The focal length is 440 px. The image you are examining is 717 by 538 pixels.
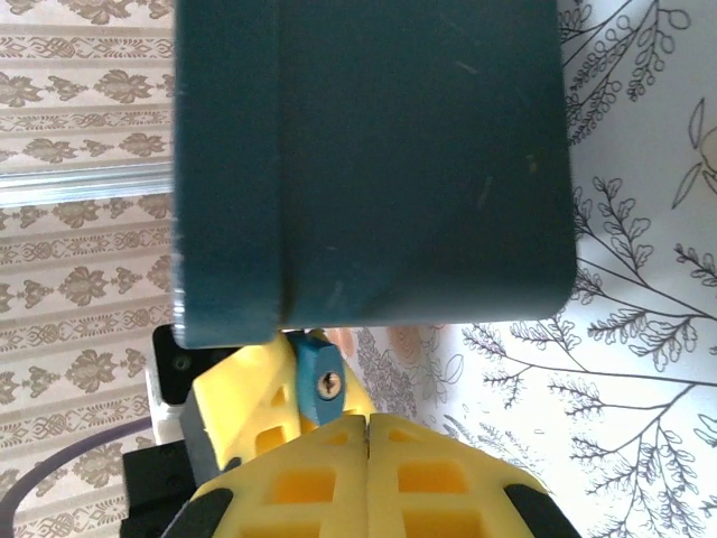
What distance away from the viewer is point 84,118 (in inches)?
25.08

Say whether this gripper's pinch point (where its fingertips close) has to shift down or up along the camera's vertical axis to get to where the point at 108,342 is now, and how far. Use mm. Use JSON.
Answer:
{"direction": "down", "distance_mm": 86}

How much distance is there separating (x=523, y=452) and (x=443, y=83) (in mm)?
119

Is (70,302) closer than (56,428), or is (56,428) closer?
(56,428)

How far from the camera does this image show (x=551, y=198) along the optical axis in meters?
0.089

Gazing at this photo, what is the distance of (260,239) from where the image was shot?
6.8 centimetres

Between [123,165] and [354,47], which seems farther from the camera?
[123,165]

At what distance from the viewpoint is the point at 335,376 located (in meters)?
0.130

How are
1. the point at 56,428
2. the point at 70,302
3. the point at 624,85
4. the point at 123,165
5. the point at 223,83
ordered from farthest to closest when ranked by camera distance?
the point at 123,165
the point at 70,302
the point at 56,428
the point at 624,85
the point at 223,83

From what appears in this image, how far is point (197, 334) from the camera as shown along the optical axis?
0.071 m

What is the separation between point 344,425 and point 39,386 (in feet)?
2.564

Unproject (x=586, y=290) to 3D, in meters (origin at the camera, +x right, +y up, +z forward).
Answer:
(0.056, -0.006, 0.108)

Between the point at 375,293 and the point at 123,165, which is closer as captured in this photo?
the point at 375,293

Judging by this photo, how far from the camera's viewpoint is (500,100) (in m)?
0.087

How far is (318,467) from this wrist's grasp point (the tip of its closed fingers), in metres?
0.023

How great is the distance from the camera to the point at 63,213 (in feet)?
2.463

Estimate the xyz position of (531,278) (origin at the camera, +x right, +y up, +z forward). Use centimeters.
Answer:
(3.4, -0.2, 8.8)

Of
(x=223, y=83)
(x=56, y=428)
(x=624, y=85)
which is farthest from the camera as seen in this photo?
(x=56, y=428)

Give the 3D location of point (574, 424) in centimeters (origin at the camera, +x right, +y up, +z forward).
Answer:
(5.8, -4.3, 11.9)

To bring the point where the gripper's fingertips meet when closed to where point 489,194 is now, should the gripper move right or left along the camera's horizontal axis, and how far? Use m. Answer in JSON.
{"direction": "right", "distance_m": 0.023}

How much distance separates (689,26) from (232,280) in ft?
0.299

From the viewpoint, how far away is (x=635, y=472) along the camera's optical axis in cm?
10.3

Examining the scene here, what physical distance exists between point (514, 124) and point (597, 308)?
0.050m

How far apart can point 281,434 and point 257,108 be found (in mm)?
102

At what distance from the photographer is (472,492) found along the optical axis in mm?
62

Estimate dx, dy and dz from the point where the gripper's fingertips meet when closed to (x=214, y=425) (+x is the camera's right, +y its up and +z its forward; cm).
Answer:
(-4.6, -1.2, 3.8)

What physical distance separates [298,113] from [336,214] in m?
0.018
